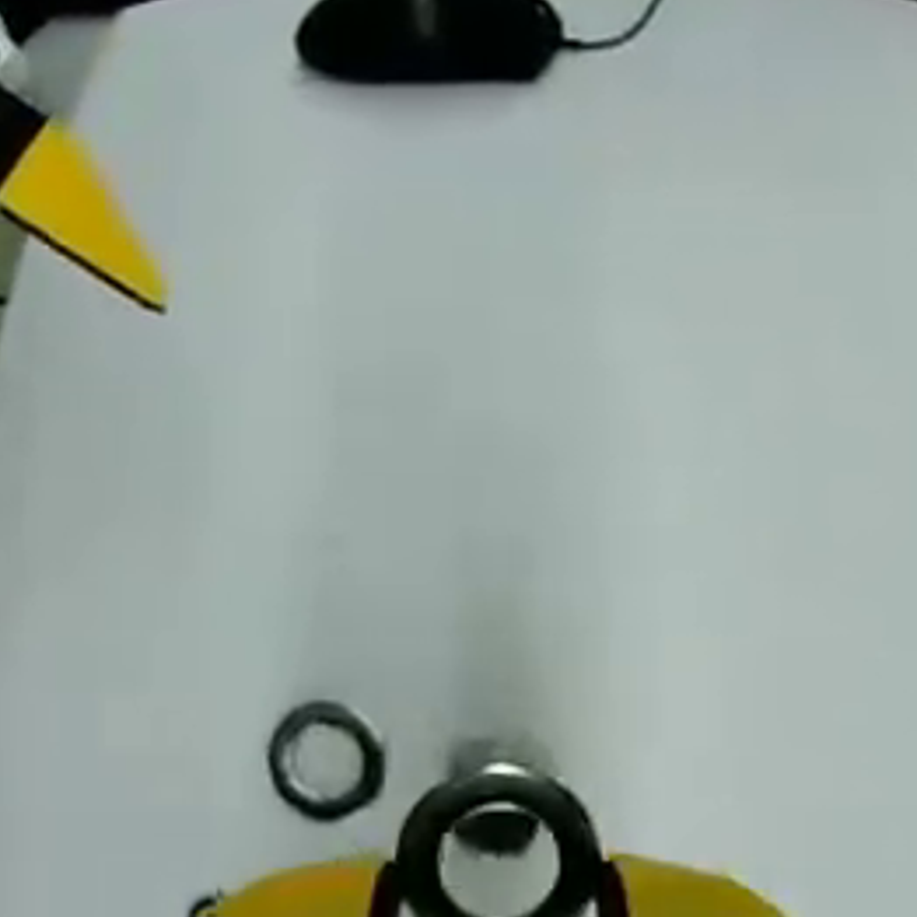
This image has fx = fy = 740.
Q1. So how far away from us is the small washer at pixel [320, 715] in this picture? Measure in inches. Answer in JSON.
A1. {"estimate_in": 8}

Q2. Would a 0.7 in slot accommodate the small washer at pixel [320, 715] widthwise? Answer in JSON.
A2. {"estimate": false}

